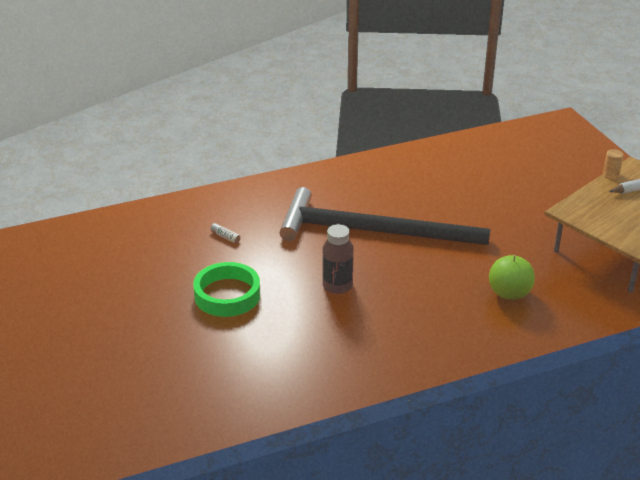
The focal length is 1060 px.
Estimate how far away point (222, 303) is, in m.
1.45
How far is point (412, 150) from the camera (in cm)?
182.1
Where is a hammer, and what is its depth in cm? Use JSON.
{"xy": [374, 223], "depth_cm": 161.1}
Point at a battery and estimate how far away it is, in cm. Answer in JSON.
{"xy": [225, 233], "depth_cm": 160.4}
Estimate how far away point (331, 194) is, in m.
1.71
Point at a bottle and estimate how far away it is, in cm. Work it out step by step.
Pixel: (338, 260)
Endpoints: (338, 225), (338, 293)
Size in the image = 293 - 225 = 68 px
True size ≈ 10.1 cm
Depth = focal length × true size / size in the image = 1060 × 10.1 / 68 = 157.4 cm
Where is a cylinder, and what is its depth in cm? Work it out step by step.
Pixel: (613, 164)
Endpoints: (610, 179), (615, 150)
Size in the image = √((615 - 610)² + (179 - 150)²) = 29 px
True size ≈ 4.5 cm
Depth = focal length × true size / size in the image = 1060 × 4.5 / 29 = 164.5 cm
